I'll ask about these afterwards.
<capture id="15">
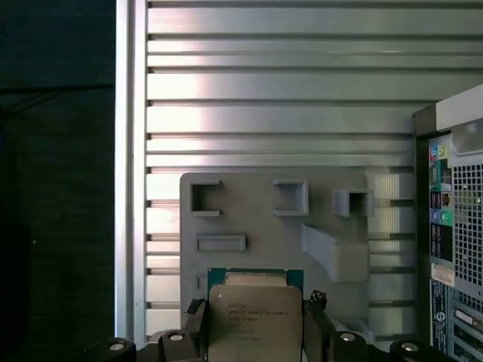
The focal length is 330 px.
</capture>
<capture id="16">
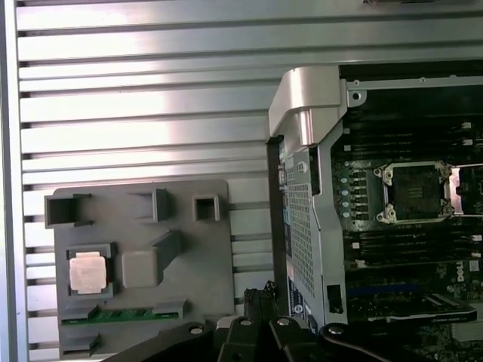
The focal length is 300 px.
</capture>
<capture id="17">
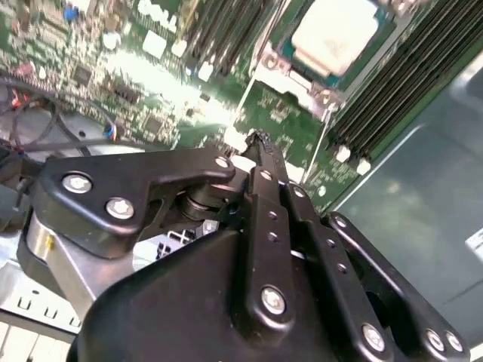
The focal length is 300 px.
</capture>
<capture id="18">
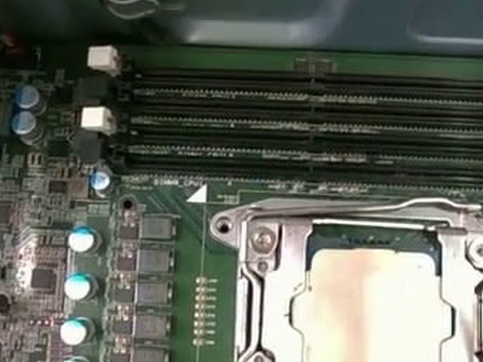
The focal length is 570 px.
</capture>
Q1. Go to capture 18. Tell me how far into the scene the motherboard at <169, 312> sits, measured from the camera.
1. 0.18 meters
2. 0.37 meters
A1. 1

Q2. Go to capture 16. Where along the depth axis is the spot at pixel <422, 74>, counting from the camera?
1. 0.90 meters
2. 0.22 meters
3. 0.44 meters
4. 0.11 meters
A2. 2

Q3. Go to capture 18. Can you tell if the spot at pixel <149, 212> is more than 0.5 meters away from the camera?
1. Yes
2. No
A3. 2

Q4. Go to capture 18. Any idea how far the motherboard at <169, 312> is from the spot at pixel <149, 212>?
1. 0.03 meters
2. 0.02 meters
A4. 1

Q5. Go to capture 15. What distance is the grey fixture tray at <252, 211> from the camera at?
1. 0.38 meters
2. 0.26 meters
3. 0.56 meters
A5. 1

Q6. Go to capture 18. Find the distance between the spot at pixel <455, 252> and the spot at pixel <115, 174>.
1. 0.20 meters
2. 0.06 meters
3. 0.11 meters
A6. 3

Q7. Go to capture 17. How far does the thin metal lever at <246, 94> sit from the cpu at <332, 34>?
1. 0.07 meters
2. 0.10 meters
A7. 1

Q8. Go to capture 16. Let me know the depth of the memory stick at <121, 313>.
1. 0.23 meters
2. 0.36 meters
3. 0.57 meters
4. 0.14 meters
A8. 2

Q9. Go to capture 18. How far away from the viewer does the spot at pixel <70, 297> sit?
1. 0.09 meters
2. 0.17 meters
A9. 2

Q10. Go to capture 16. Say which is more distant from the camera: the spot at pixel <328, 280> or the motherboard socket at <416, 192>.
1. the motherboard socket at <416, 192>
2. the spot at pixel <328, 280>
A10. 1

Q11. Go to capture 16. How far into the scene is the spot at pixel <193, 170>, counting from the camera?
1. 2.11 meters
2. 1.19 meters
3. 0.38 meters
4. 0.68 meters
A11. 3

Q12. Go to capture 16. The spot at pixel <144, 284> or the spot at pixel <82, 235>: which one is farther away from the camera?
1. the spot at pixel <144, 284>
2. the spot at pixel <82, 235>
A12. 2

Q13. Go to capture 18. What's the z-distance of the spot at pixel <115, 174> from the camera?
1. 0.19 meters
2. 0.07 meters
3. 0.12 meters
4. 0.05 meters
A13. 1

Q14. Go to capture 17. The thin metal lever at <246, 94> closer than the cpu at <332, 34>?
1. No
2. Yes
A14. 1

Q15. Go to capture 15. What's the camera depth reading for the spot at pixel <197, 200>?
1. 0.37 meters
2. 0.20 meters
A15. 1

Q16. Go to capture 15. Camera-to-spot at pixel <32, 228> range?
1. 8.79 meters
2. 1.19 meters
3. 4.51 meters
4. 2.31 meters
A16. 2

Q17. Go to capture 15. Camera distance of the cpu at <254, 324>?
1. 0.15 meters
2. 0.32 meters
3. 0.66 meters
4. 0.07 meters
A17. 1

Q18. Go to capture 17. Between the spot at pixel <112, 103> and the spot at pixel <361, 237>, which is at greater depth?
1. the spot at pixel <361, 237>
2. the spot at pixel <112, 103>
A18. 2

